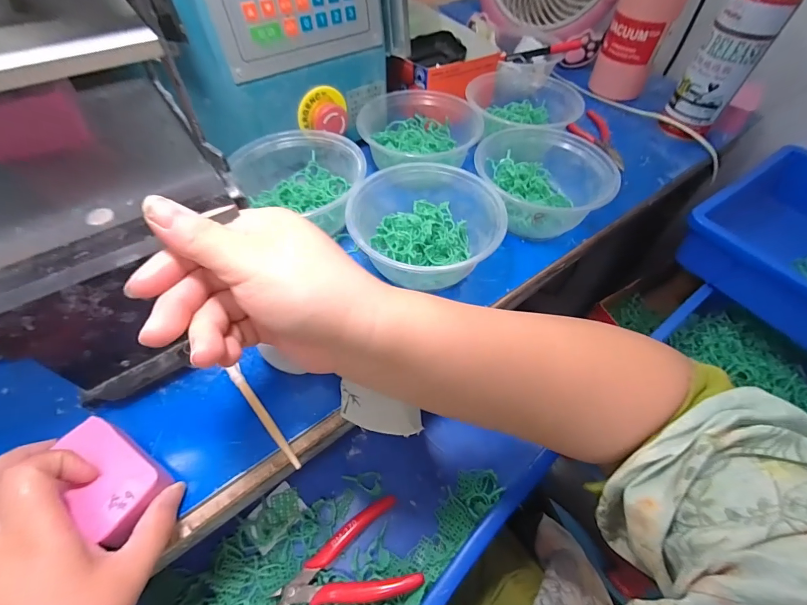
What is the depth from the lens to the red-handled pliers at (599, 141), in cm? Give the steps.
Opposite edges: (567, 125), (624, 168)
Real span parallel to the image plane ≈ 9.3 cm
Apparent span = √((624 - 567)² + (168 - 125)²) = 71 px
Focal length ≈ 370 px
Depth = focal length × real span / apparent span = 370 × 9.3 / 71 = 48.5 cm
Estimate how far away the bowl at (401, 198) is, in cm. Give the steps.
Opposite edges: (345, 224), (507, 224)
Real span parallel to the image plane ≈ 15.0 cm
Apparent span = 507 - 345 = 162 px
Depth = focal length × real span / apparent span = 370 × 15.0 / 162 = 34.3 cm
